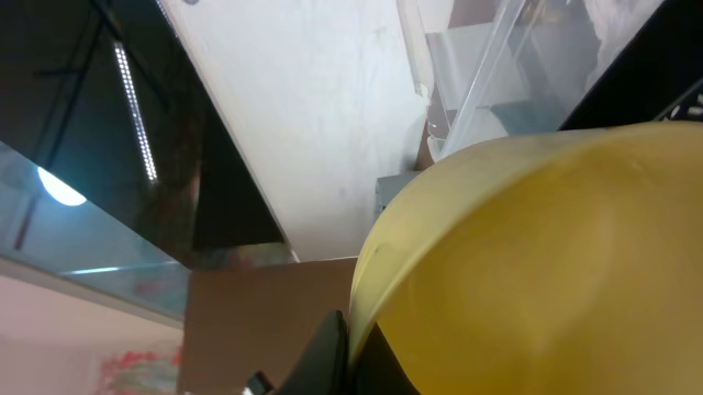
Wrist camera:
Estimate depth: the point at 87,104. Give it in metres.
0.686 metres
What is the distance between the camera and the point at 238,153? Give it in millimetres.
745 millimetres
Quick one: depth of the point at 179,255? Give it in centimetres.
123.5 centimetres
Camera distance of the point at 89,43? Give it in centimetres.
56.7 centimetres
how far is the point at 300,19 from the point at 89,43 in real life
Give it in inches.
14.2 inches
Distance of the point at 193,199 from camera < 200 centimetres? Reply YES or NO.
YES
